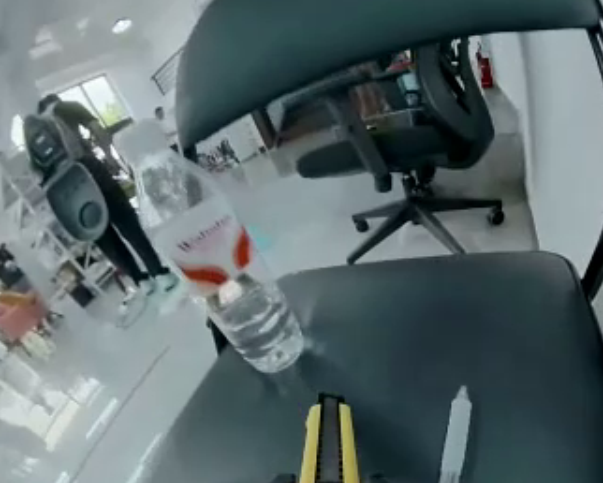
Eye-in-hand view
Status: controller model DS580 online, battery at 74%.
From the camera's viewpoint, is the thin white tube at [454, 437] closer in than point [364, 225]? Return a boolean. true
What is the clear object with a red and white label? It is a plastic bottle partly filled with clear liquid.
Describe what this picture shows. A yellow and black gripper points toward a dark chair seat holding a water bottle and a thin white object, with another chair and a person in the bright room behind.
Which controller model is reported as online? DS580
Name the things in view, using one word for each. Bottle, chair, gripper, person, window, floor, wall
